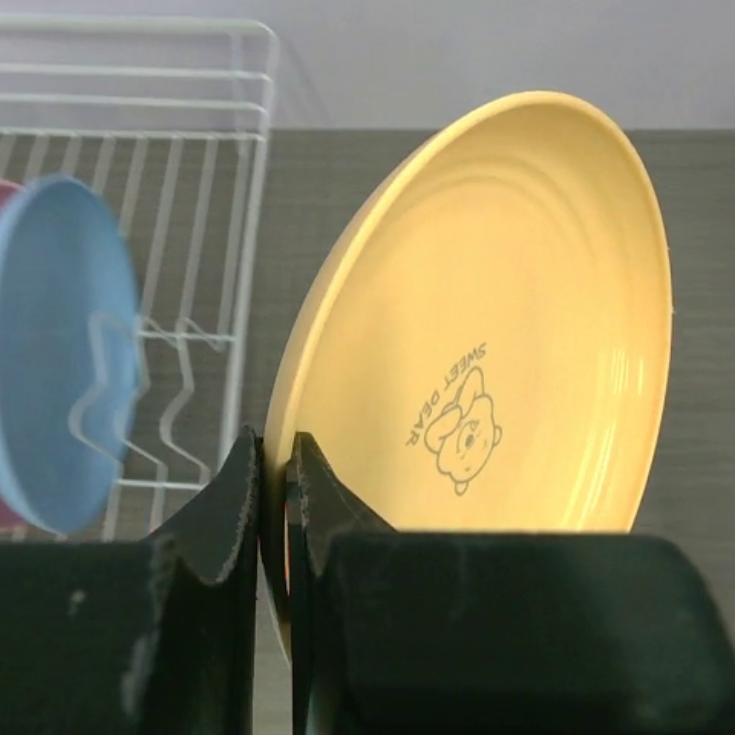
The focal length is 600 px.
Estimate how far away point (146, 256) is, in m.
0.489
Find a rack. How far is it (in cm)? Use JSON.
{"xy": [149, 107], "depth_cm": 51.1}
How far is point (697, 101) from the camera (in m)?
0.499
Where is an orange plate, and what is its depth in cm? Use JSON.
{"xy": [472, 371], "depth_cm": 19.7}
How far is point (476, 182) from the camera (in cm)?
17.1
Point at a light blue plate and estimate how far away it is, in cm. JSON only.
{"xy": [51, 267], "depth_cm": 33.4}
